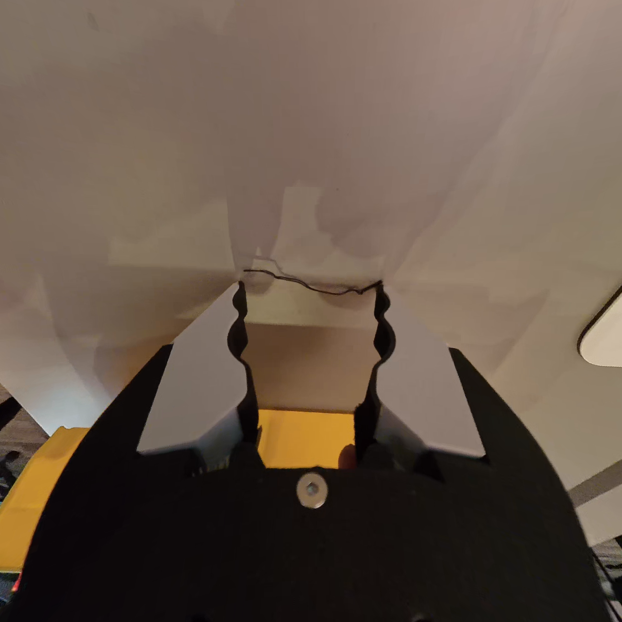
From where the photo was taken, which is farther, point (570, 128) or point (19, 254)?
point (19, 254)

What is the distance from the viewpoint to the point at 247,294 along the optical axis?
15.7cm

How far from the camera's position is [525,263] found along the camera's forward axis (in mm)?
143

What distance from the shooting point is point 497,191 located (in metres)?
0.122

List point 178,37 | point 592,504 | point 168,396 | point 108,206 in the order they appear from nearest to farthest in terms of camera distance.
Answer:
point 168,396, point 178,37, point 108,206, point 592,504

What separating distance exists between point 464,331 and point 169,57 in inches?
7.92

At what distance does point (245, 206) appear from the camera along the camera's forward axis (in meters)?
0.127

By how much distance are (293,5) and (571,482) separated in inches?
18.78

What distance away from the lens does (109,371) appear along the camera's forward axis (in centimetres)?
19.8

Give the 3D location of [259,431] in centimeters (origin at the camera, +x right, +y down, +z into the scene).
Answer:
(-4.0, 9.2, 20.0)

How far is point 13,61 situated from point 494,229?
0.699ft

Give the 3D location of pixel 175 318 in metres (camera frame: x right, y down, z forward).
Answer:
(-0.087, 0.005, 0.168)

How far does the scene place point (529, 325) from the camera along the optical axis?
168 mm

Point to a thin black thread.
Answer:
(303, 283)

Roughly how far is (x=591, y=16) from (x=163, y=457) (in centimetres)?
18.7

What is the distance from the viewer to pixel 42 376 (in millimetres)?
201

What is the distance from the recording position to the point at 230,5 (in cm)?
8.9

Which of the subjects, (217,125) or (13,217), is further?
(13,217)
